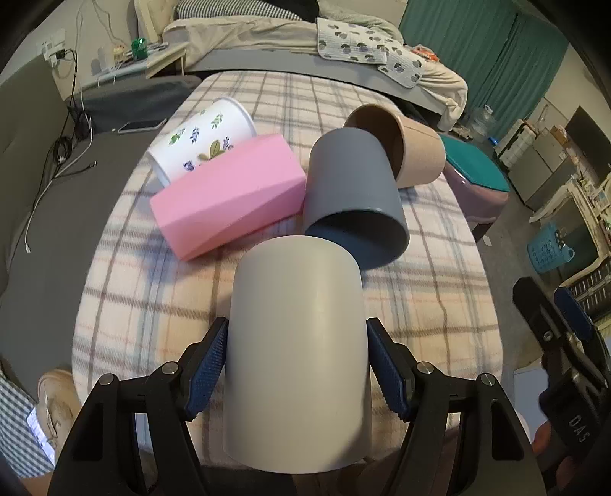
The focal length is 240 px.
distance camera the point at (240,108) 15.7cm.
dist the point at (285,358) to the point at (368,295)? 10.7cm.
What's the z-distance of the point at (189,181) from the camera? 12.9cm.
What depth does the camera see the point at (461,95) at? 97.3cm.
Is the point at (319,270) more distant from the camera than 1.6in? Yep.
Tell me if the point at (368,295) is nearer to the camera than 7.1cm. Nope.
